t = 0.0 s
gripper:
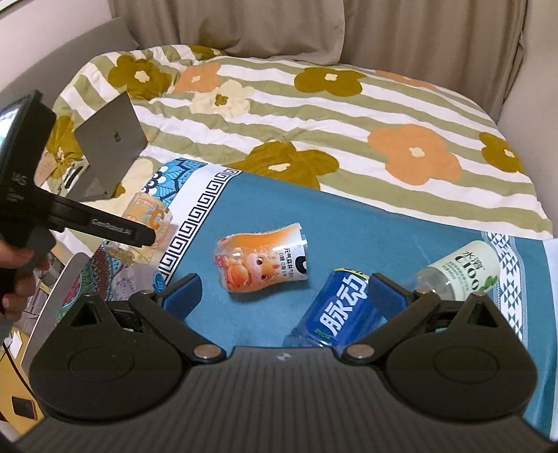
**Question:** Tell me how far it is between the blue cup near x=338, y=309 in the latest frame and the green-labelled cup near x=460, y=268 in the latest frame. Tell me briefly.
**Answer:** Straight line: 5.0 inches.

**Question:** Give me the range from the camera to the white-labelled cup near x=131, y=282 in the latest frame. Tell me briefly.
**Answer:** It's roughly 8.2 inches from the lens.

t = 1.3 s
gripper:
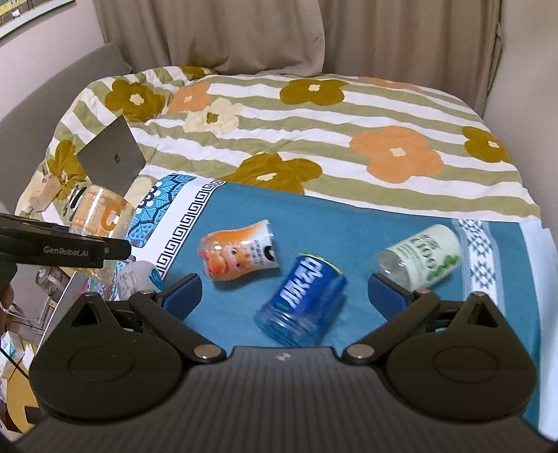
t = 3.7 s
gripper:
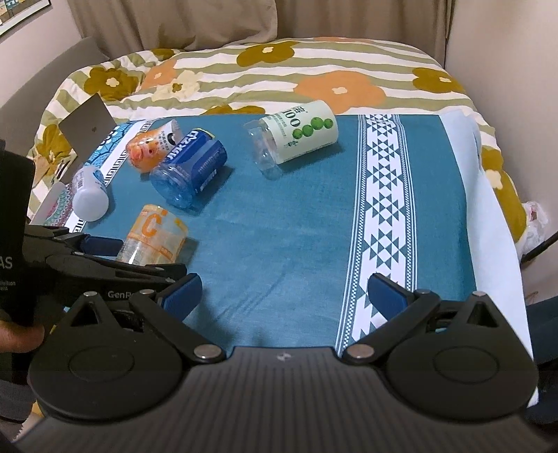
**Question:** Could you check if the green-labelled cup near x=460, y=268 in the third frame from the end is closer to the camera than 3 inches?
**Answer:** No.

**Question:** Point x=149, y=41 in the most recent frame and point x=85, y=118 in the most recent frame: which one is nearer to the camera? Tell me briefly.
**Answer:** Pretty sure it's point x=85, y=118 in the most recent frame.

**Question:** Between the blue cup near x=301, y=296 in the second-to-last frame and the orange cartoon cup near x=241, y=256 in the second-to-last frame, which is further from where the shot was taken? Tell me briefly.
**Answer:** Looks like the orange cartoon cup.

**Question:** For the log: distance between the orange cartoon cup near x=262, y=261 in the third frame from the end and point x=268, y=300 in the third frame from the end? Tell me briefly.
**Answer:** 2.2 inches or so.

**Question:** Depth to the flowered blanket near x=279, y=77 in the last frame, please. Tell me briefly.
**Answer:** The depth is 33.0 inches.

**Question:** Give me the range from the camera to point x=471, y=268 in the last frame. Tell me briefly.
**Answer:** I'd say 8.2 inches.

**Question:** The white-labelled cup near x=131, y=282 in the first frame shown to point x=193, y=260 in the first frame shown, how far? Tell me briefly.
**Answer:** 3.5 inches

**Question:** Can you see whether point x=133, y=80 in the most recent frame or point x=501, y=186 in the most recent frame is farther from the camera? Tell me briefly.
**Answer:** It's point x=133, y=80 in the most recent frame.

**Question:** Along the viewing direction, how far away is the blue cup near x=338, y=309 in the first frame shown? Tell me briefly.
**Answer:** Approximately 7.5 inches.

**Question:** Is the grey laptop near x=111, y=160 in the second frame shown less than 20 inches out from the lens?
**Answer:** No.

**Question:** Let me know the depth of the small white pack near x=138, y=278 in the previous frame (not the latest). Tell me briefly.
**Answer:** 10.0 inches, roughly.

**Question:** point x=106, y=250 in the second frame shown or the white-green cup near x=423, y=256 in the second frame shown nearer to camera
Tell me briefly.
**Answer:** It looks like point x=106, y=250 in the second frame shown is nearer.

